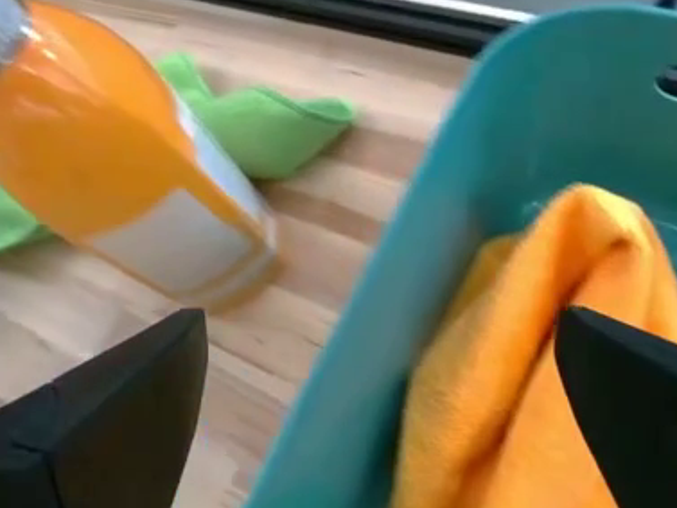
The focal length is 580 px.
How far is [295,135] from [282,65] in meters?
0.087

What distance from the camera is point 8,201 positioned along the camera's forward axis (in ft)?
1.251

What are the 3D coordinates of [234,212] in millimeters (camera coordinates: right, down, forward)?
(-51, -20, 287)

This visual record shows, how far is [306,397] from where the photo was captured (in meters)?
0.196

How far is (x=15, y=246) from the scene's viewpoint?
41.5 cm

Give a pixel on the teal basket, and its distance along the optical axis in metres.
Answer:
(537,178), 0.306 metres

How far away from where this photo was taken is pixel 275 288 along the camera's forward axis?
352 millimetres

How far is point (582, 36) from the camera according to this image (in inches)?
9.25

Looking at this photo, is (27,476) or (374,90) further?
(374,90)

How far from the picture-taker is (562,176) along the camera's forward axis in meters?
0.305

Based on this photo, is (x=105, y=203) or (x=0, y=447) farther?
(x=105, y=203)

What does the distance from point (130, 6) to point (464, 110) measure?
370 mm

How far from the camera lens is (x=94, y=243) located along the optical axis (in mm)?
252

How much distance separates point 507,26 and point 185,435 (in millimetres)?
344

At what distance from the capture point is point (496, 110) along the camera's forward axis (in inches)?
9.79

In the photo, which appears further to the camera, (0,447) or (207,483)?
(207,483)

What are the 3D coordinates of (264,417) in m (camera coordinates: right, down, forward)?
(-0.041, 0.090, 0.326)

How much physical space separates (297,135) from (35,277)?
0.684 feet
